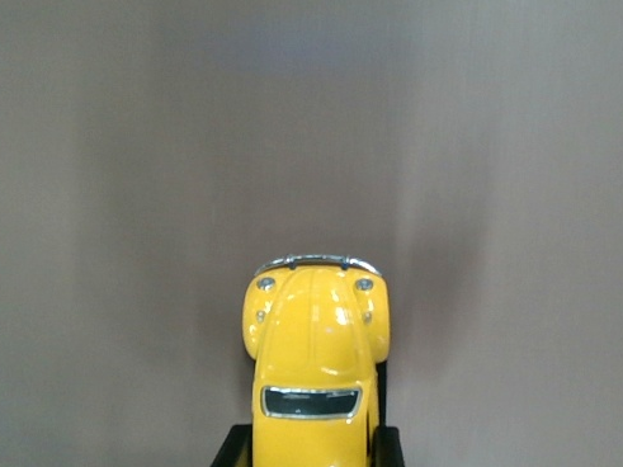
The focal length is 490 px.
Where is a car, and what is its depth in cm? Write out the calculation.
Location: (316, 415)
Endpoints: (253, 415), (378, 415)
Size in pixels = 378 - 253 = 125 px
True size ≈ 3.8 cm
Depth = focal length · true size / size in pixels = 490 · 3.8 / 125 = 14.9 cm
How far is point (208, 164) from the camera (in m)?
0.17
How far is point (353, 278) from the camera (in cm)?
15.2
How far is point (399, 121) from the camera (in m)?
0.16
